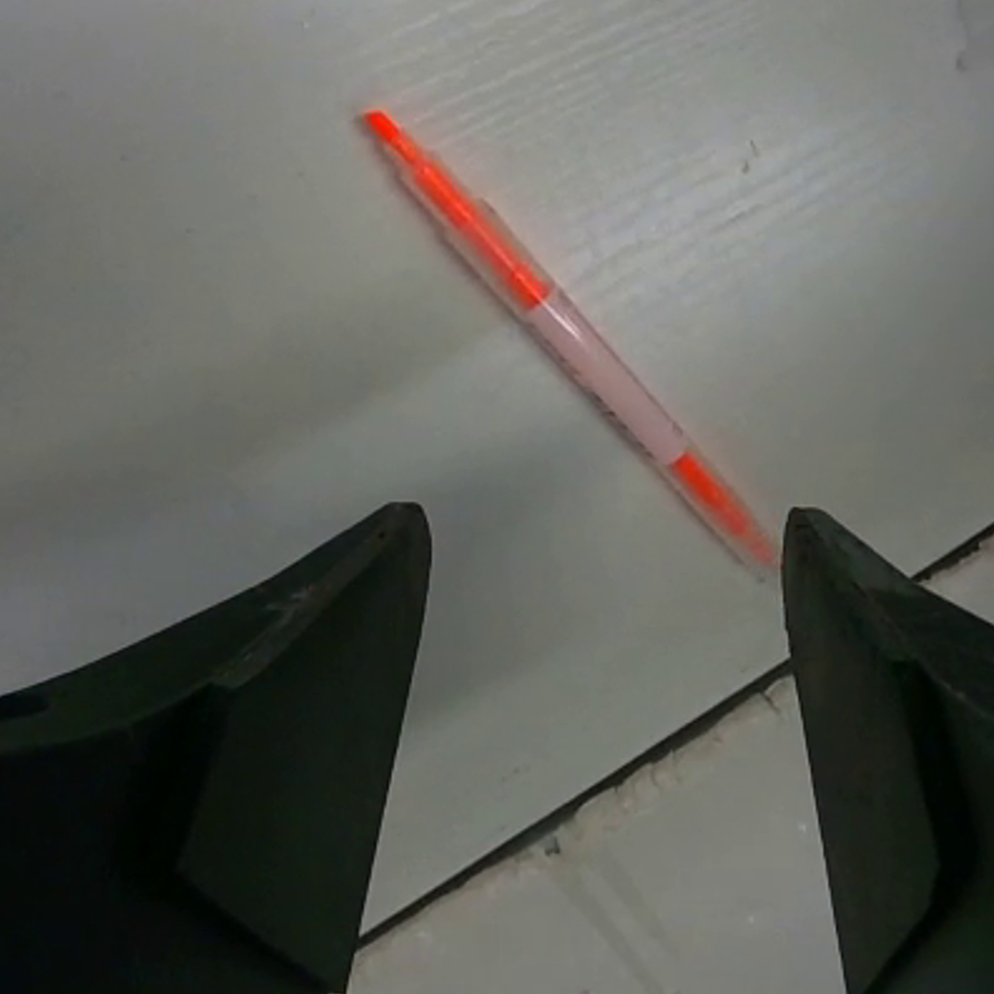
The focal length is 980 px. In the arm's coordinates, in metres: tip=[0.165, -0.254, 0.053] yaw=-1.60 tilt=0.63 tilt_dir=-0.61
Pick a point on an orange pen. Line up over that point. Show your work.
Orange pen: pixel (468, 224)
Going straight down, the gripper lands at: (505, 400)
Error right in the image ≈ -0.006 m
Error up in the image ≈ 0.037 m
Image right, in the arm's axes = (cos(yaw), sin(yaw)) = (cos(-1.60), sin(-1.60)) = (-0.029, -1.000)
Image up, in the arm's axes = (-sin(yaw), cos(yaw)) = (1.000, -0.029)
Move = error right * image right + error up * image up = -0.006 * (-0.029, -1.000) + 0.037 * (1.000, -0.029) = (0.037, 0.005) m
Goal = tip + move = (0.165, -0.254) + (0.037, 0.005) = (0.202, -0.249) m
Length of the move = sqrt(0.037^2 + 0.005^2) = 0.037 m
Already lined up (within 0.02 m)? 0.037 >= 0.02, so no
